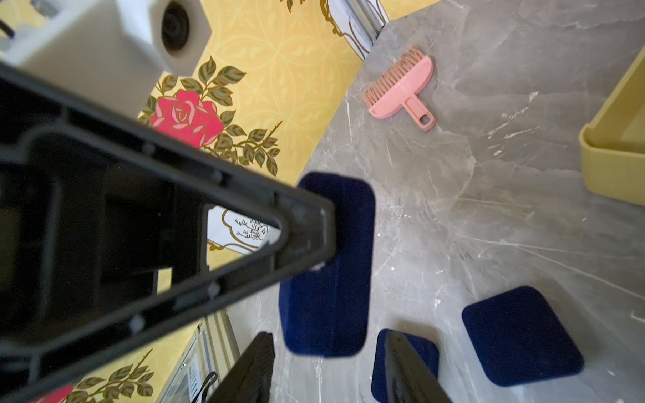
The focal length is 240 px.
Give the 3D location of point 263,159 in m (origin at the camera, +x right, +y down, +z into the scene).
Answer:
(-0.136, -0.090, 0.563)

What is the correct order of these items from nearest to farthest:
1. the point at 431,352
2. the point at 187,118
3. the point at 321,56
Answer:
the point at 431,352 < the point at 187,118 < the point at 321,56

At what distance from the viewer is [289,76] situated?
0.55 metres

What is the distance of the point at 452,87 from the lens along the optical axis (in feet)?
1.13

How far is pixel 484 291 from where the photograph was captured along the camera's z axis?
209 mm

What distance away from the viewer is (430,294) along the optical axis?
0.783 feet

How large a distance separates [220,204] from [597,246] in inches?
10.13

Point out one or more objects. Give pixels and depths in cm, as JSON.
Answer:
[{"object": "pink brush", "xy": [401, 85], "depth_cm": 42.0}]

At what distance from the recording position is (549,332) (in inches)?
6.17

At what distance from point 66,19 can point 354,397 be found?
318 mm

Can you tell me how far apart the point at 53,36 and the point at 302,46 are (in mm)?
552

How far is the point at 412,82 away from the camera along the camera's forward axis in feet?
1.31

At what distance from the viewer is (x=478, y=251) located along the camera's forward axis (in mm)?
227

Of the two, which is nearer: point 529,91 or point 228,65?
point 529,91

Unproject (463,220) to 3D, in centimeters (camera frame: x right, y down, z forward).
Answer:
(14.8, 1.9, 24.9)

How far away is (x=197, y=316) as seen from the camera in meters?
0.06

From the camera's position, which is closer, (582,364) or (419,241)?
(582,364)

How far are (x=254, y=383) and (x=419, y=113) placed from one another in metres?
0.38
